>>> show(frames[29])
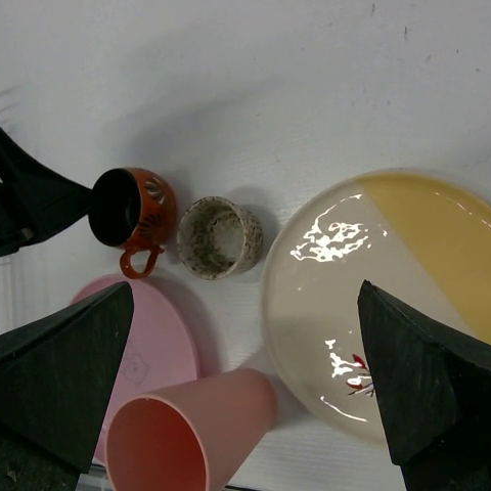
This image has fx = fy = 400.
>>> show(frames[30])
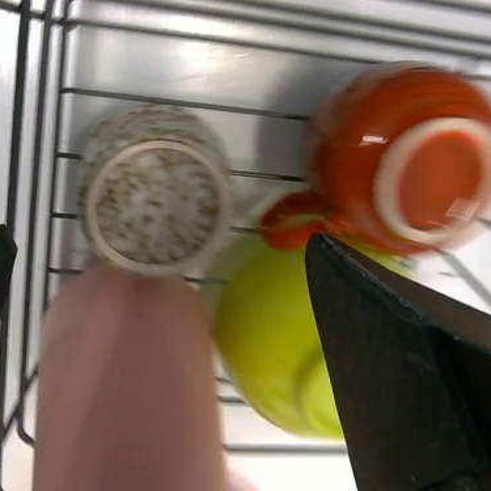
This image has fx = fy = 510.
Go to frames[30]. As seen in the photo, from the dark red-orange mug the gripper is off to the left.
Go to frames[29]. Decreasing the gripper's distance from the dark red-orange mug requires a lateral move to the left.
